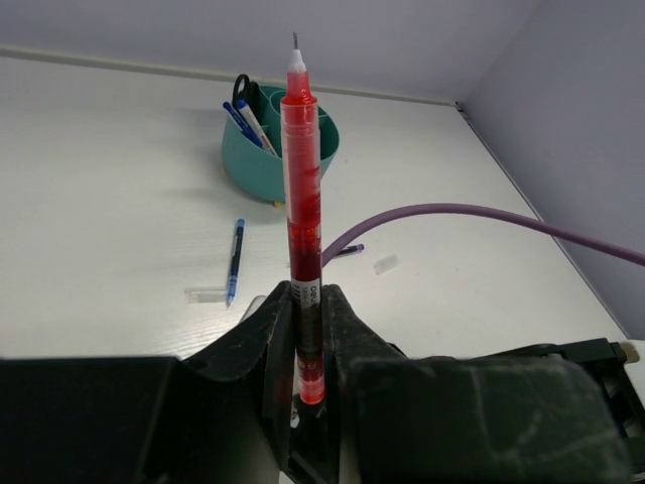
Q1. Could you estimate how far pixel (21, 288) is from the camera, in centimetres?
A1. about 36.1 cm

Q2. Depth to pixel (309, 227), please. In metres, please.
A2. about 0.106 m

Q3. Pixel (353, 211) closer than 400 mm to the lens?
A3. nope

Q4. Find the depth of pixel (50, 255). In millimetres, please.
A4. about 388 mm

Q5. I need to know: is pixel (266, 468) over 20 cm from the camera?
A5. nope

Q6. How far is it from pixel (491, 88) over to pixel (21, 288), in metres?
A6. about 0.981 m

